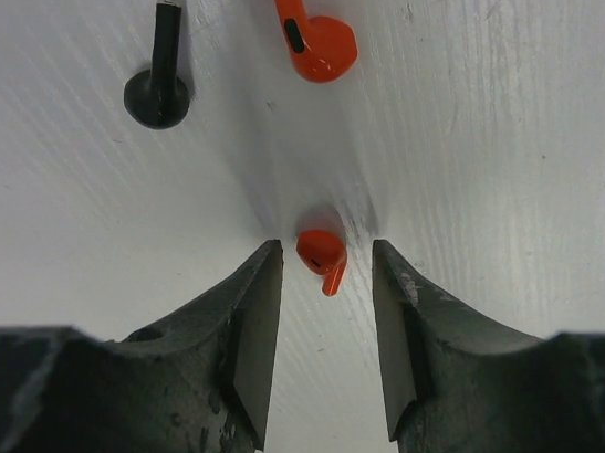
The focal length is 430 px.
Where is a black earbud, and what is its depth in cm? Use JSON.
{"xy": [156, 98], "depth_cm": 10.9}
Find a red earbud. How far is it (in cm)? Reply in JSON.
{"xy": [321, 250], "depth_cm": 14.8}
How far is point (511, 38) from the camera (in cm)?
10.8
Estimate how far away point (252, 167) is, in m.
0.133
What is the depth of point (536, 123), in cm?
12.3
